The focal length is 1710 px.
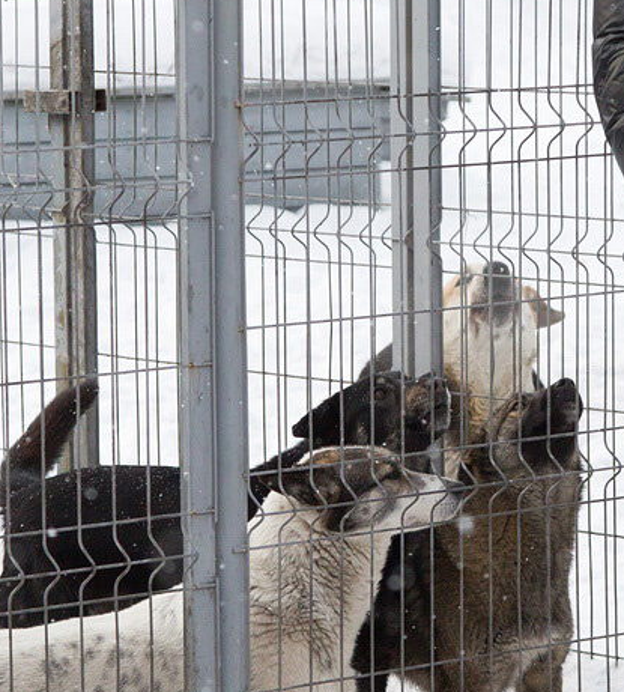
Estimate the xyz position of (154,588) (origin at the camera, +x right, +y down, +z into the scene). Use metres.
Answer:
(-0.40, 0.61, 4.37)

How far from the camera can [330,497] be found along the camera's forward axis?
3868 mm

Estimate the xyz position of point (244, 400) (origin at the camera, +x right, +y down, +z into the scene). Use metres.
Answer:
(-0.13, 0.11, 3.37)

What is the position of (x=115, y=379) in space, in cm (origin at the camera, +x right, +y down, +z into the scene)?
(-40, 7, 349)

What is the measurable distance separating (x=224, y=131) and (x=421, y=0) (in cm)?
168

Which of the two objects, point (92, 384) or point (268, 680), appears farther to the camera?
point (92, 384)

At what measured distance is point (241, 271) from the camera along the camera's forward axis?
10.8ft

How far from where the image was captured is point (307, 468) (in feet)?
12.6

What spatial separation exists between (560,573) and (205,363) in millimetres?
1435

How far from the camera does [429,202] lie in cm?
471

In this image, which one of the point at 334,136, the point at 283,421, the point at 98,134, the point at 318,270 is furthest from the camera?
the point at 318,270

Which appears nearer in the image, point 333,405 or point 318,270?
point 333,405

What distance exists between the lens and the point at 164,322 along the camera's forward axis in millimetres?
8385

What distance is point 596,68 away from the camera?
2927 millimetres

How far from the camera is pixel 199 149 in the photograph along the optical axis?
325 cm

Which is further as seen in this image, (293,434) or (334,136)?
(293,434)

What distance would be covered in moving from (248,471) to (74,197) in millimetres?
1660

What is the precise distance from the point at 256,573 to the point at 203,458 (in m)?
0.67

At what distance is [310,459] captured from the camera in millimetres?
3872

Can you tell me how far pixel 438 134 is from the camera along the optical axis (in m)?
3.90

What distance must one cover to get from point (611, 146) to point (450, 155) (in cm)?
594

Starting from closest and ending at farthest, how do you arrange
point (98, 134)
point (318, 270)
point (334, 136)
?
point (334, 136), point (98, 134), point (318, 270)

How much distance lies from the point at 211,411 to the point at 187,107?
1.90 ft
